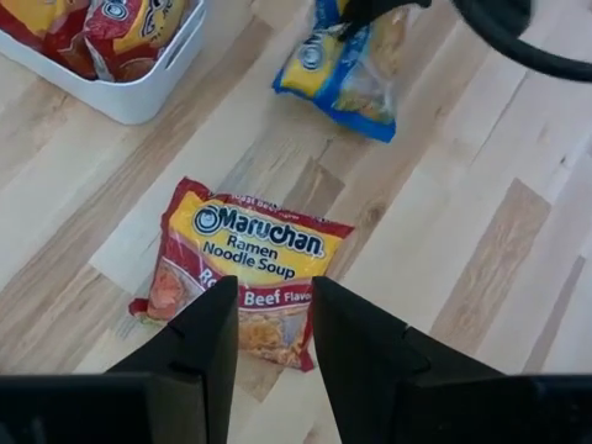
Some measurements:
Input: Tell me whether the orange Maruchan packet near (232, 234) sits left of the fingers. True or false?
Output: true
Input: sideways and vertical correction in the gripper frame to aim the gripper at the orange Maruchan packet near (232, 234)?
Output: Move 2 cm left and 5 cm down.
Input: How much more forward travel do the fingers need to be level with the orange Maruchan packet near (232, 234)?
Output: I'd say 17 cm.
